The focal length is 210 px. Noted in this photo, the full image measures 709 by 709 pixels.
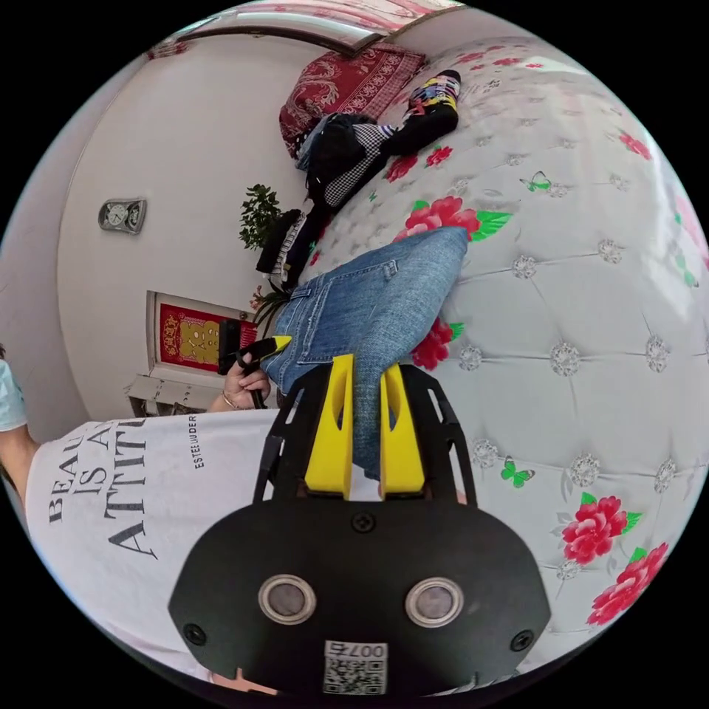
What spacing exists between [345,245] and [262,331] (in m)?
1.646

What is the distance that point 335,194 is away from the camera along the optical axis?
0.701 m

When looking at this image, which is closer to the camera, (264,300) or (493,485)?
(493,485)

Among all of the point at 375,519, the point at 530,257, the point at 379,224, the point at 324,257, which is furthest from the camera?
the point at 324,257

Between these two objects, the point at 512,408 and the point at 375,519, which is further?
the point at 512,408

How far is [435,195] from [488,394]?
0.421 metres

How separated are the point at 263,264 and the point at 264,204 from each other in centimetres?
48.5

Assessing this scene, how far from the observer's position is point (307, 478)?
6.1 cm

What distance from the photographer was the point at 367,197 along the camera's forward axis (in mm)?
611

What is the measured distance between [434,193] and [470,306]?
0.991 feet

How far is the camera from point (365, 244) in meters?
0.554

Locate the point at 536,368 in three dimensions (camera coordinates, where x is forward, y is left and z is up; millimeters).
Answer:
(187, -204, -5)

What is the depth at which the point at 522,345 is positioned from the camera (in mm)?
205

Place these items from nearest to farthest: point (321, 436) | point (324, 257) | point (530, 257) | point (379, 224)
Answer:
point (321, 436) → point (530, 257) → point (379, 224) → point (324, 257)

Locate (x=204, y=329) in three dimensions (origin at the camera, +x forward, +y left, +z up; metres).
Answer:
(1.760, 1.557, 0.350)

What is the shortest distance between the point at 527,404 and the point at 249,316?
2175mm

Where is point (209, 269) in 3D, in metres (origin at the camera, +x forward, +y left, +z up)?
(1.460, 1.316, 0.834)

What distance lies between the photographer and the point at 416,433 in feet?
0.249

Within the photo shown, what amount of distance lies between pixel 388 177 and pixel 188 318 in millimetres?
2112

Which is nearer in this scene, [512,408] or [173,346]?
[512,408]

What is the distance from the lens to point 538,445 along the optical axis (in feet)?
0.553

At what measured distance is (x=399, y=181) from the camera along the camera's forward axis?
1.526ft

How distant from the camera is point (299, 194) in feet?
4.415
